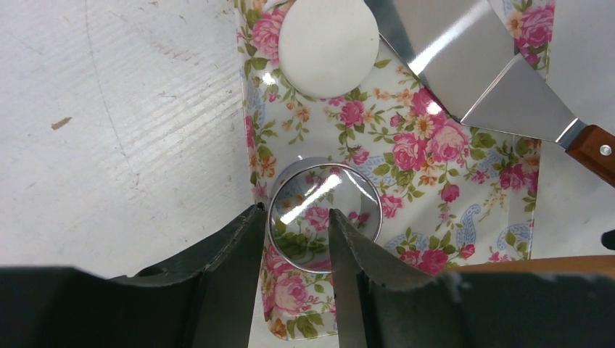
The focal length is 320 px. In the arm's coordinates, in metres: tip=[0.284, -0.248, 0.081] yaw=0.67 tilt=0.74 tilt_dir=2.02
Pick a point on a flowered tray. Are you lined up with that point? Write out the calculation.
Flowered tray: pixel (451, 172)
Where the gripper would land if lowered vertically: (280, 188)
Error right in the image ≈ 0.129 m
Error up in the image ≈ 0.006 m
Image right, in the arm's axes = (cos(yaw), sin(yaw)) = (cos(0.67), sin(0.67)) = (0.784, 0.621)
Image up, in the arm's axes = (-sin(yaw), cos(yaw)) = (-0.621, 0.784)
Move = error right × image right + error up × image up = 0.129 × (0.784, 0.621) + 0.006 × (-0.621, 0.784) = (0.097, 0.085) m
Target = tip + move = (0.284, -0.248) + (0.097, 0.085) = (0.381, -0.163) m
Length of the move = √(0.097² + 0.085²) = 0.129 m
Lined up (within 0.02 m)? 0.129 ≥ 0.02, so no
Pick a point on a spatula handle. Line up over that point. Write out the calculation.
Spatula handle: pixel (590, 150)
Where the gripper would land if lowered vertically: (280, 188)
Error right in the image ≈ 0.196 m
Error up in the image ≈ 0.026 m
Image right, in the arm's axes = (cos(yaw), sin(yaw)) = (cos(0.67), sin(0.67)) = (0.784, 0.621)
Image up, in the arm's axes = (-sin(yaw), cos(yaw)) = (-0.621, 0.784)
Move = error right × image right + error up × image up = 0.196 × (0.784, 0.621) + 0.026 × (-0.621, 0.784) = (0.138, 0.142) m
Target = tip + move = (0.284, -0.248) + (0.138, 0.142) = (0.422, -0.106) m
Length of the move = √(0.138² + 0.142²) = 0.198 m
Lined up already (within 0.02 m)? 0.198 ≥ 0.02, so no
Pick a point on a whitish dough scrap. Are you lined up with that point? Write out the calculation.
Whitish dough scrap: pixel (329, 41)
Where the gripper would land if lowered vertically: (280, 188)
Error right in the image ≈ 0.032 m
Error up in the image ≈ 0.093 m
Image right, in the arm's axes = (cos(yaw), sin(yaw)) = (cos(0.67), sin(0.67)) = (0.784, 0.621)
Image up, in the arm's axes = (-sin(yaw), cos(yaw)) = (-0.621, 0.784)
Move = error right × image right + error up × image up = 0.032 × (0.784, 0.621) + 0.093 × (-0.621, 0.784) = (-0.033, 0.093) m
Target = tip + move = (0.284, -0.248) + (-0.033, 0.093) = (0.251, -0.155) m
Length of the move = √((-0.033)² + 0.093²) = 0.099 m
Lined up (within 0.02 m)? 0.099 ≥ 0.02, so no
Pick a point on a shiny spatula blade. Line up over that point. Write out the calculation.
Shiny spatula blade: pixel (447, 36)
Where the gripper would land if lowered vertically: (280, 188)
Error right in the image ≈ 0.115 m
Error up in the image ≈ 0.102 m
Image right, in the arm's axes = (cos(yaw), sin(yaw)) = (cos(0.67), sin(0.67)) = (0.784, 0.621)
Image up, in the arm's axes = (-sin(yaw), cos(yaw)) = (-0.621, 0.784)
Move = error right × image right + error up × image up = 0.115 × (0.784, 0.621) + 0.102 × (-0.621, 0.784) = (0.027, 0.151) m
Target = tip + move = (0.284, -0.248) + (0.027, 0.151) = (0.311, -0.097) m
Length of the move = √(0.027² + 0.151²) = 0.153 m
Lined up already (within 0.02 m)? 0.153 ≥ 0.02, so no
